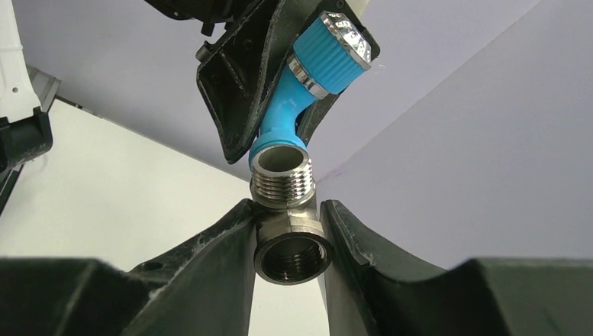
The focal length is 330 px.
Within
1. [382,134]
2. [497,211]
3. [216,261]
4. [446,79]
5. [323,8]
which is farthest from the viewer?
[382,134]

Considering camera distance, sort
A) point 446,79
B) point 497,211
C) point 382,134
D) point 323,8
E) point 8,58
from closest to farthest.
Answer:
point 323,8 → point 8,58 → point 497,211 → point 446,79 → point 382,134

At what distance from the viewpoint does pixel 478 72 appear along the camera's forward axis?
82.8 centimetres

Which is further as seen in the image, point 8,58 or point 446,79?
point 446,79

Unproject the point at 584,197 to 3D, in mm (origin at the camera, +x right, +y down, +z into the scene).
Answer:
(519, 53, 589)

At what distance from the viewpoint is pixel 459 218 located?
734 millimetres

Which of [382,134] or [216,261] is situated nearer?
[216,261]

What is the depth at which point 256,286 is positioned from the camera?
72.2cm

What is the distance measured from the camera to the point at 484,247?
67.7cm

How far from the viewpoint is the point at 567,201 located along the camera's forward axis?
0.604 meters

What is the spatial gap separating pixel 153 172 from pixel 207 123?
0.191 metres

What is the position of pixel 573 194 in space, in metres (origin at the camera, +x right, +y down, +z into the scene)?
(0.510, 0.048, 0.602)

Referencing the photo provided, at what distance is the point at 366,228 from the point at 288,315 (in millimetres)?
710

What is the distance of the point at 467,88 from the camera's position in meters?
0.833

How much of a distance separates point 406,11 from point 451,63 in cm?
22.2

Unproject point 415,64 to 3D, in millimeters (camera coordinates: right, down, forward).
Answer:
(304, -264, 836)

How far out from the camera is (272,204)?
0.118 meters

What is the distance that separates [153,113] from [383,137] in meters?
0.629

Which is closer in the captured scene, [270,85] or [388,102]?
[270,85]

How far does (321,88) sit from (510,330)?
0.153 m

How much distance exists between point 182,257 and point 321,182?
3.354 feet

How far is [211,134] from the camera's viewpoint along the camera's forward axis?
85.7 centimetres

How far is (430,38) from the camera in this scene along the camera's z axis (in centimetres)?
79.0
